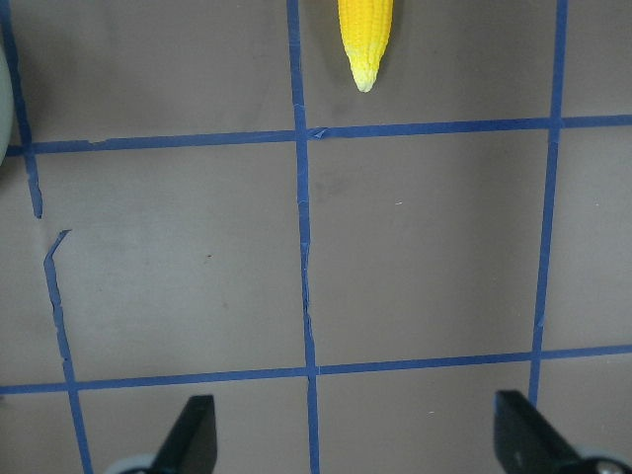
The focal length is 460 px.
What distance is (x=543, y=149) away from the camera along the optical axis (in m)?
0.438

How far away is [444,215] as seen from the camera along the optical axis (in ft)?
1.476

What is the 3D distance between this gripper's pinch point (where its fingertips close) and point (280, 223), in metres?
0.296

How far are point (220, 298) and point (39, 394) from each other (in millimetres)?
220

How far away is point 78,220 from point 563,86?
47.0 cm

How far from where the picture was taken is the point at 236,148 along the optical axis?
42.3 cm

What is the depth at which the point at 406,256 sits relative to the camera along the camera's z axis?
1.505 ft

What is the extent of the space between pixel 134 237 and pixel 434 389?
0.350m

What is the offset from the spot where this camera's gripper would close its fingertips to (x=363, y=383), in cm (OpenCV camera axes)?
(3.8, 9.8, 33.3)

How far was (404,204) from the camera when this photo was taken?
0.445m

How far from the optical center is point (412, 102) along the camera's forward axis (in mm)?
420

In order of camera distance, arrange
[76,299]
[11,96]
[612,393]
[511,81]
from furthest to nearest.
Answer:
[612,393] > [76,299] > [511,81] > [11,96]

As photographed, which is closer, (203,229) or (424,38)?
(424,38)

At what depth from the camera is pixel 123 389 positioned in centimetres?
48.1

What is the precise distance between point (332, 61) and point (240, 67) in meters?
0.081

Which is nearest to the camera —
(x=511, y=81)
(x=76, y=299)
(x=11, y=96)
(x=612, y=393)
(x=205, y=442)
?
(x=205, y=442)

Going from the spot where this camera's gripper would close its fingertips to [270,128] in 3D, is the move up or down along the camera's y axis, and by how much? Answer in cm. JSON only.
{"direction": "up", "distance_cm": 15.8}

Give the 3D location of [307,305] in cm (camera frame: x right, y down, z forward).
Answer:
(-1.0, 6.8, 46.7)

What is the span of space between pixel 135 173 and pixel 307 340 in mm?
235

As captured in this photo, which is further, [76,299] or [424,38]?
[76,299]

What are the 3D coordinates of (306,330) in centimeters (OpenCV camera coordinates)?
(-1.1, 9.5, 47.4)

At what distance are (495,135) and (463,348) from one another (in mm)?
221

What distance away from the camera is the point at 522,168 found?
17.40 inches

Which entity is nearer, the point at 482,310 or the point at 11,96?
the point at 11,96

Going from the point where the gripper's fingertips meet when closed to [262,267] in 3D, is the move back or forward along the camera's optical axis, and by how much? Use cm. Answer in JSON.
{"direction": "forward", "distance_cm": 29.4}

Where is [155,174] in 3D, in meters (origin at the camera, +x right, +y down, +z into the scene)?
(-0.150, -0.060, 0.425)

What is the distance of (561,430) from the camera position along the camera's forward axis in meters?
0.523
